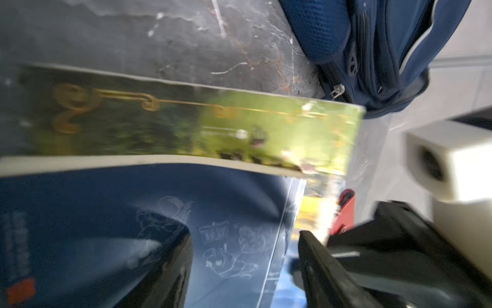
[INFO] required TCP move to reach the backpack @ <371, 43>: 12.4cm to the right; 9.9cm up; 13.1cm forward
